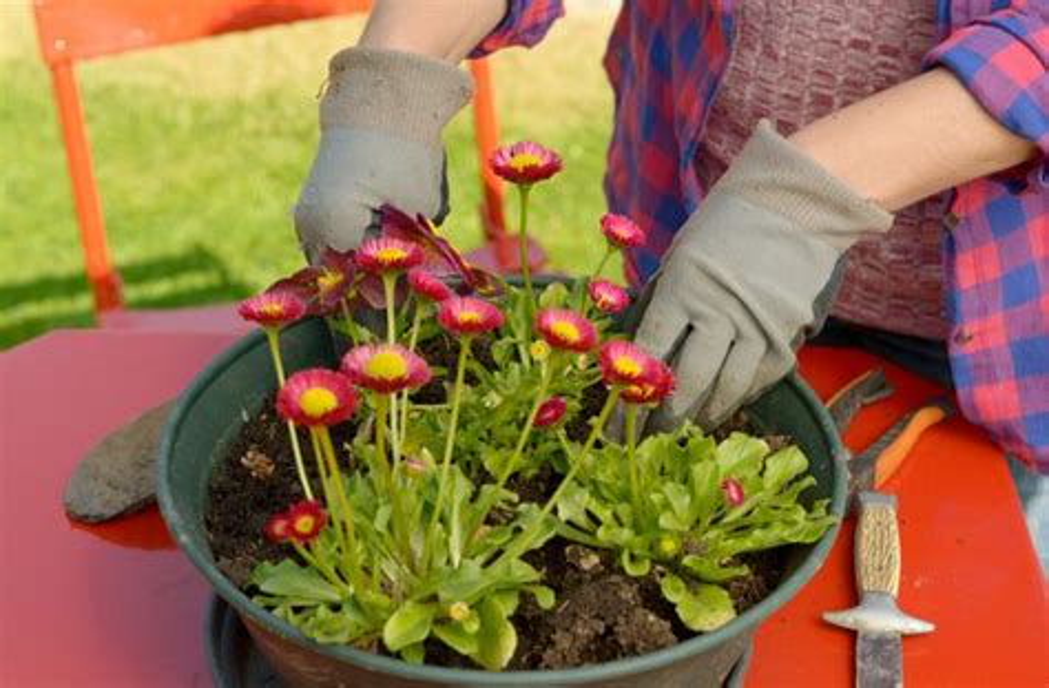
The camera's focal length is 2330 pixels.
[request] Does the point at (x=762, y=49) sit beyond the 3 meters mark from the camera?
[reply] Nope
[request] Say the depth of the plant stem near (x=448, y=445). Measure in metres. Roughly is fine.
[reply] 1.1
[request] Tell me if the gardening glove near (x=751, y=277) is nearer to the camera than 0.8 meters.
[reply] Nope
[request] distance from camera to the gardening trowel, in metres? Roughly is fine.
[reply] 1.4
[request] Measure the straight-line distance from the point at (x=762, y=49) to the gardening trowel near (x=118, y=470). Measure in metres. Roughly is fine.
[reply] 0.5
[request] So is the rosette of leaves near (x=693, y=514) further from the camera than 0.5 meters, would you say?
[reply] Yep
